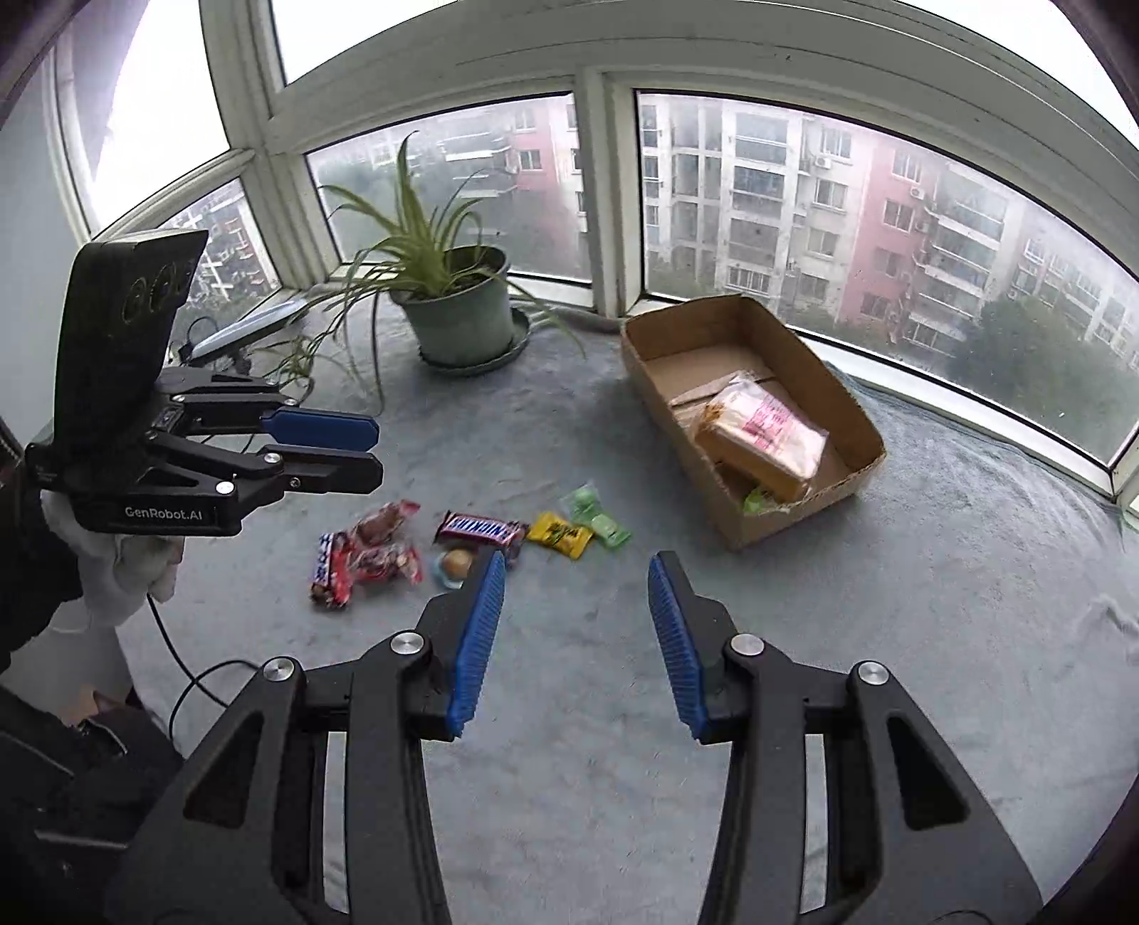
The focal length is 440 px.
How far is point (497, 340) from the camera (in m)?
0.524
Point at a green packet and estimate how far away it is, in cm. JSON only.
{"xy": [579, 505], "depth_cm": 38.3}
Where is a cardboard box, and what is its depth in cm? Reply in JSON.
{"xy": [678, 351], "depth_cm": 49.3}
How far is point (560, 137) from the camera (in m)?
0.448
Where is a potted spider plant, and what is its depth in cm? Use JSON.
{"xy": [453, 313], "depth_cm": 45.9}
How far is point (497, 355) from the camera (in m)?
0.536
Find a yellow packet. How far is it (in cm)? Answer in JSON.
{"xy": [552, 531], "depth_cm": 36.5}
